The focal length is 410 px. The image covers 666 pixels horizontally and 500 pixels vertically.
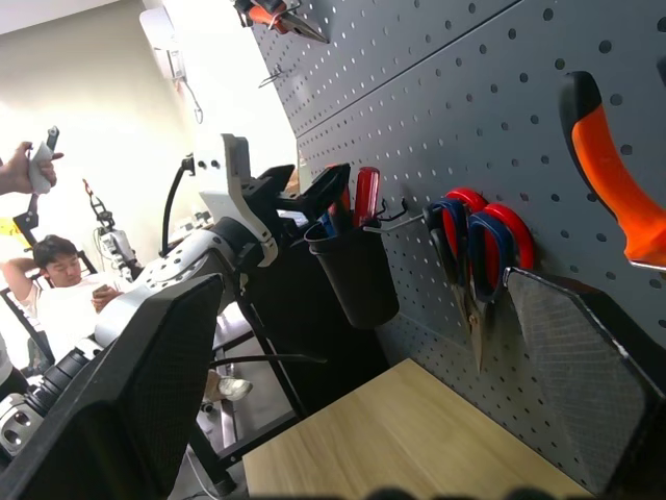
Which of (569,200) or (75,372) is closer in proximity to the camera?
(569,200)

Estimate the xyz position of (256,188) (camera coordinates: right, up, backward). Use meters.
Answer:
(-0.060, 0.054, -0.344)

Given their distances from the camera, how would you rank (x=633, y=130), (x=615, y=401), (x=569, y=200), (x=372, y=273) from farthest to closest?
(x=372, y=273) → (x=569, y=200) → (x=633, y=130) → (x=615, y=401)

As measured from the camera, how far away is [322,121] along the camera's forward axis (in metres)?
0.518

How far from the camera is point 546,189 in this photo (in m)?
0.238

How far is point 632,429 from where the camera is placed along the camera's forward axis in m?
0.062

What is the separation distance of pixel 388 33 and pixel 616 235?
0.212 metres

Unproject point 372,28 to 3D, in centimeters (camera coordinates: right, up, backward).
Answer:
(3.5, 17.9, -32.6)

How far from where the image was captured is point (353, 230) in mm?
403

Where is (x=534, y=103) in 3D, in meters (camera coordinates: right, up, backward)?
(0.112, 0.080, -0.220)

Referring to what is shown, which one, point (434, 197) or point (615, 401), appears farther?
point (434, 197)

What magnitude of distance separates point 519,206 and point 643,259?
0.348ft

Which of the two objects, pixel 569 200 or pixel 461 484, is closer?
pixel 569 200

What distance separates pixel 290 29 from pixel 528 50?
11.30 inches

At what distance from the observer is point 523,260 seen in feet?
0.895

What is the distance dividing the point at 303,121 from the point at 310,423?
43.2 centimetres

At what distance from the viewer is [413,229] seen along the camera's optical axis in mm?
422

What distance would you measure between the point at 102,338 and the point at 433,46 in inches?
11.87

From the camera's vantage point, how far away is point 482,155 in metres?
0.276

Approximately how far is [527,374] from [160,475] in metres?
0.352

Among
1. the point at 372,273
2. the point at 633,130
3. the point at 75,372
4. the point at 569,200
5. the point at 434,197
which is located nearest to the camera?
the point at 633,130

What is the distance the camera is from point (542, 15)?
7.58 inches

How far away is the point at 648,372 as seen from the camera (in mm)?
61
